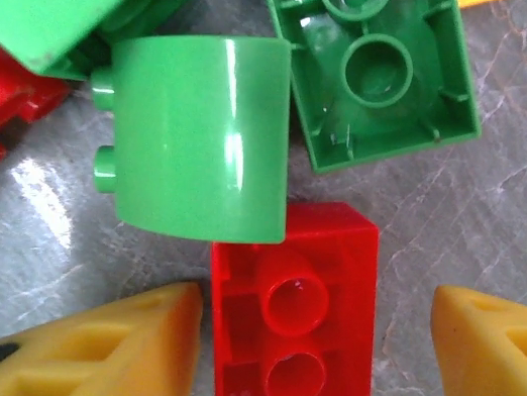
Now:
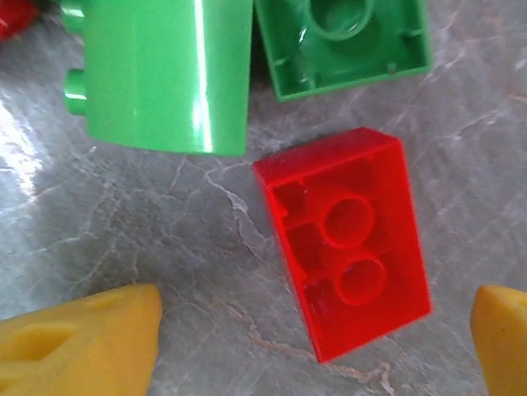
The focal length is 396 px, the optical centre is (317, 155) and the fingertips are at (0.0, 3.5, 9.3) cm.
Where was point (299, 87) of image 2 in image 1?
[334, 153]
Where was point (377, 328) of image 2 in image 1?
out of view
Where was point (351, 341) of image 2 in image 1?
out of view
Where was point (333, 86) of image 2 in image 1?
[373, 155]
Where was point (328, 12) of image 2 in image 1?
[364, 76]
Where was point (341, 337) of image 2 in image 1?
out of view
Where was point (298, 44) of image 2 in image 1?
[333, 111]
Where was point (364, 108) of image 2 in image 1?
[401, 165]
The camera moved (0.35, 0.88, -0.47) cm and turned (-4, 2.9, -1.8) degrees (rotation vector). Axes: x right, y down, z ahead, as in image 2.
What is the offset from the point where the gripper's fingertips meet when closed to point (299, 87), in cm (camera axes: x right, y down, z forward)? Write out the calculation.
Same point in image 1: (334, 153)
Lens distortion: small
Without the rotation = (334, 153) rotated by (4, -2.9, 1.8) degrees = (314, 126)
Disparity in y = 126 - 87 = 39 px
Pixels from centre = 126 - 155 = -29 px
Depth = (focal length * move down - pixels from centre * move ahead) / disparity = (396 * 0.88 - (-29) * (-0.47)) / 39 = (348.48 - 13.63) / 39 = 334.85 / 39 = 8.6 cm
Right of the camera = (x - centre x) * depth / focal length = (299 - 317) * 8.6 / 396 = -0.4 cm
Down from the camera = (y - centre y) * depth / focal length = (87 - 155) * 8.6 / 396 = -1.5 cm
Offset = (right, down, depth) - fingertips = (-0.4, -1.5, 8.6) - (0.0, 3.5, 9.3) = (-0.4, -5.0, -0.7) cm
Between the fingers? no
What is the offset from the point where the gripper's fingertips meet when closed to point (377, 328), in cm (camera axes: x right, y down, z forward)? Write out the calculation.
Same point in image 1: out of view, so can't triangulate
Depth by eye ~ 9.7 cm
Right of the camera = (x - centre x) * depth / focal length = (377 - 317) * 9.7 / 396 = 1.5 cm
Down from the camera = (y - centre y) * depth / focal length = (328 - 155) * 9.7 / 396 = 4.2 cm
Offset = (right, down, depth) - fingertips = (1.5, 4.2, 9.7) - (0.0, 3.5, 9.3) = (1.5, 0.7, 0.4) cm
Between the fingers? yes
